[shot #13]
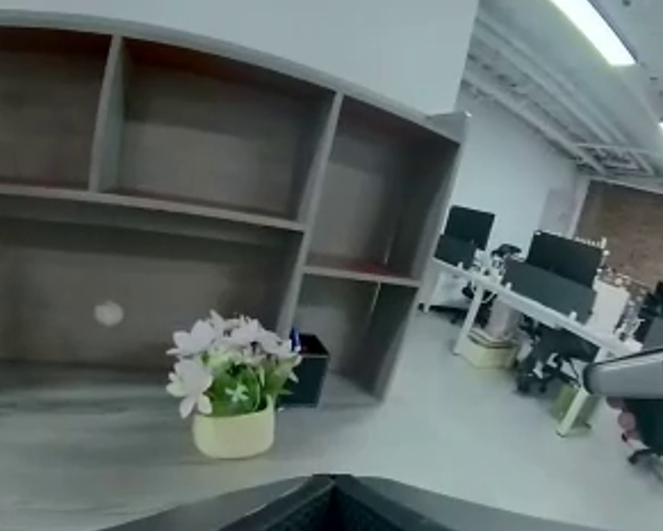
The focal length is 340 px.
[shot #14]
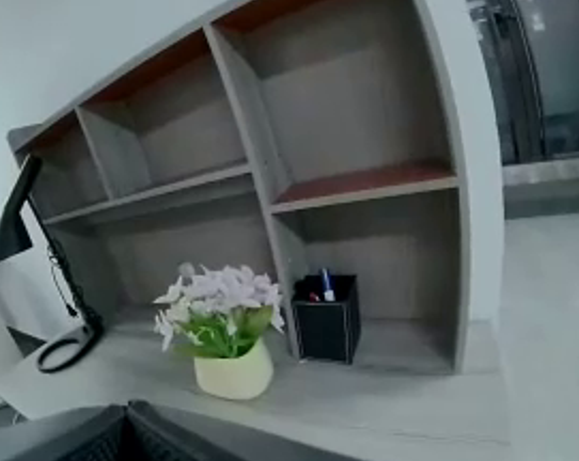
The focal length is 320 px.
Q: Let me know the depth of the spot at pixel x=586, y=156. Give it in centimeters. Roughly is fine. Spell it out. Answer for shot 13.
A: four hundred two centimetres
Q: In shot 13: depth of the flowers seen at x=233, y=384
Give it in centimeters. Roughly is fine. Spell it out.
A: forty-four centimetres
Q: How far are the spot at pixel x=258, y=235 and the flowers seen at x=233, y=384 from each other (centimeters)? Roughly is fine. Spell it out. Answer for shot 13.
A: twenty-eight centimetres
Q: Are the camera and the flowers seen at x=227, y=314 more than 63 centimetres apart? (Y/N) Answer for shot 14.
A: N
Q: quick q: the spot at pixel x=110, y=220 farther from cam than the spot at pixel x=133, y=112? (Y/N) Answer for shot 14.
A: Y
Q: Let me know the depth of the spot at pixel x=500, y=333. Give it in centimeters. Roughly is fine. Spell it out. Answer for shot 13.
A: two hundred eighty-eight centimetres
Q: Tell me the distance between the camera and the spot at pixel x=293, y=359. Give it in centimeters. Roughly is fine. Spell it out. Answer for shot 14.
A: fifty-seven centimetres
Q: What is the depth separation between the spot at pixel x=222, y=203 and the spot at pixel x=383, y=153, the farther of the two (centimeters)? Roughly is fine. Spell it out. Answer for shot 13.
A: ten centimetres
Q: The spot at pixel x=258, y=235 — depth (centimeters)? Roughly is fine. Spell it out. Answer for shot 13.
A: sixty-two centimetres
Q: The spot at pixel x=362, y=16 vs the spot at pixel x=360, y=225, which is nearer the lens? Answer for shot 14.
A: the spot at pixel x=362, y=16
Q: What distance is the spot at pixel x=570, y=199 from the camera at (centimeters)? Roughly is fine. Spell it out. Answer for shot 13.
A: four hundred fifty-five centimetres
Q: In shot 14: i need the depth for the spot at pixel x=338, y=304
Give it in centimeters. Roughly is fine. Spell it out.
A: fifty-one centimetres
